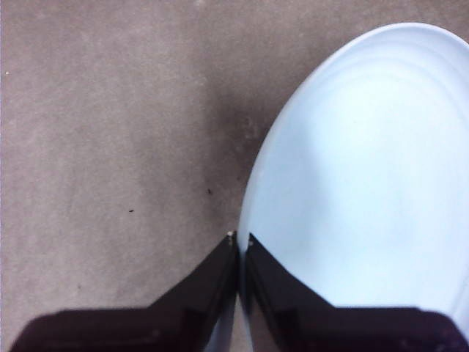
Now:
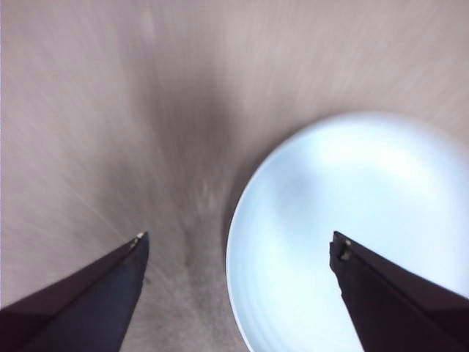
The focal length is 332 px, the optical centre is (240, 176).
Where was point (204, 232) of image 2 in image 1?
[252, 153]
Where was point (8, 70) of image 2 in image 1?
[91, 37]
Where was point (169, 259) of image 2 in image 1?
[225, 176]
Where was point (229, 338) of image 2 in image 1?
hidden
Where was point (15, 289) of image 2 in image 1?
[111, 200]
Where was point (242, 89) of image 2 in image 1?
[279, 32]
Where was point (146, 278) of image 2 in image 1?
[207, 190]
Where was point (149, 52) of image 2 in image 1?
[199, 11]
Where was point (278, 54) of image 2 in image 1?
out of view
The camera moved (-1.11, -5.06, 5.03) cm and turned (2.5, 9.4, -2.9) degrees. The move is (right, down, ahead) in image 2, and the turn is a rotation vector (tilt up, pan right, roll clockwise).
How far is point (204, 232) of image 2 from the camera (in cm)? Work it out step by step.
Match in image 1: (252, 153)
Lens distortion: small
Corrected for the turn = (252, 153) rotated by (-2.5, -9.4, 2.9) degrees = (198, 167)
Shift in y = 167 - 232 = -65 px
Pixels from centre = 167 - 176 = -9 px
Depth = (focal length * move down - pixels from centre * move ahead) / shift = (332 * (-5.06) - (-9) * 5.03) / (-65) = (-1679.92 - (-45.27)) / (-65) = -1634.65 / (-65) = 25.1 cm
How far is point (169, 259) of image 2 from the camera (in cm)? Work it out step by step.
Match in image 1: (225, 176)
Lens distortion: small
Corrected for the turn = (225, 176) rotated by (-2.5, -9.4, 2.9) degrees = (169, 188)
Shift in y = 188 - 259 = -71 px
Pixels from centre = 188 - 176 = 12 px
Depth = (focal length * move down - pixels from centre * move ahead) / shift = (332 * (-5.06) - 12 * 5.03) / (-71) = (-1679.92 - 60.36) / (-71) = -1740.28 / (-71) = 24.5 cm
